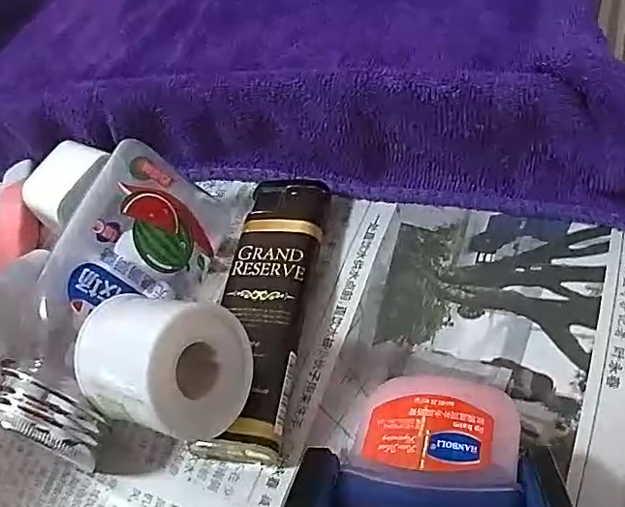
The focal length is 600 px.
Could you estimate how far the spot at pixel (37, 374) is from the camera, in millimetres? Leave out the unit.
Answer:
128
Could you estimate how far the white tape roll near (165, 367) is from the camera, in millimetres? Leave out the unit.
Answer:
115
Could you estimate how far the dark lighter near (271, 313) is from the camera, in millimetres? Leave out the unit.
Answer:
144
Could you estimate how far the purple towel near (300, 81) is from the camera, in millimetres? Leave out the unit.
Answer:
152
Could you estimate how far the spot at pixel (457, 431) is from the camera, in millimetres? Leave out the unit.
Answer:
105
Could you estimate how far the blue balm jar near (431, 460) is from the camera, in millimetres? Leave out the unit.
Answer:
102
